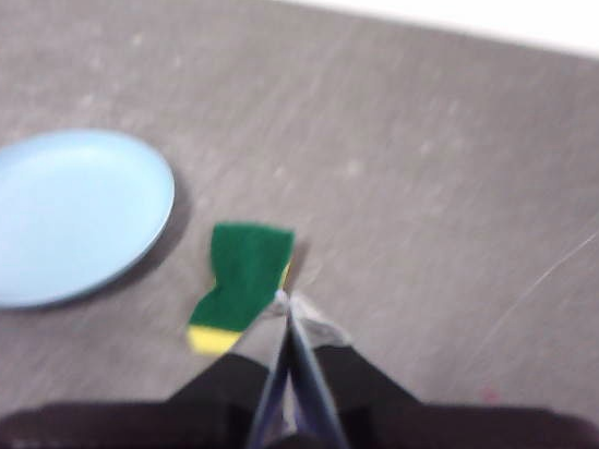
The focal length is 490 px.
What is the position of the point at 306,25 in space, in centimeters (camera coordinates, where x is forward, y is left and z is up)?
(69.6, -0.9, 28.4)

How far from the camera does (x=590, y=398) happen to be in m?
0.344

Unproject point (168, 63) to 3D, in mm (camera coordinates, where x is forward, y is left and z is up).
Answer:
(620, 166, 205)

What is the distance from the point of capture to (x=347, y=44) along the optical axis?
2.175 feet

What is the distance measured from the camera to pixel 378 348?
364mm

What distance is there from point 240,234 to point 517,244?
0.241 m

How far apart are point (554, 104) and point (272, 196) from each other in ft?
1.188

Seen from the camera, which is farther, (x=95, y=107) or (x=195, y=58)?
(x=195, y=58)

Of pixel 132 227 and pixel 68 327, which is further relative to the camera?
pixel 132 227

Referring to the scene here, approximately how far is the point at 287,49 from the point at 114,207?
0.338 meters

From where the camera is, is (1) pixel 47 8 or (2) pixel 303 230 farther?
(1) pixel 47 8

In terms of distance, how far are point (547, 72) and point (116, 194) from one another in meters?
0.539

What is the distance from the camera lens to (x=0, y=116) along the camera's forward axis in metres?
0.536

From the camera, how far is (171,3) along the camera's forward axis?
732 mm

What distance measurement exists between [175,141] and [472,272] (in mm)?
321

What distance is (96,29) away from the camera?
67.1cm

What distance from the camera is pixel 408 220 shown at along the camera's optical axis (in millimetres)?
450

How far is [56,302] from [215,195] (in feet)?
0.546

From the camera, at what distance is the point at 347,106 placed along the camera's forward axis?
0.569 meters

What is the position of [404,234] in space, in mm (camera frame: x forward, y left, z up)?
(438, -93, -9)

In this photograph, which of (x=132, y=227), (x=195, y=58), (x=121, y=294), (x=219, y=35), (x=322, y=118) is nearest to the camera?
(x=121, y=294)

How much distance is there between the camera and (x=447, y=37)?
2.232ft

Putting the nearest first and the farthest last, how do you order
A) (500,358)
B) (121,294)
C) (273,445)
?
(273,445) → (500,358) → (121,294)
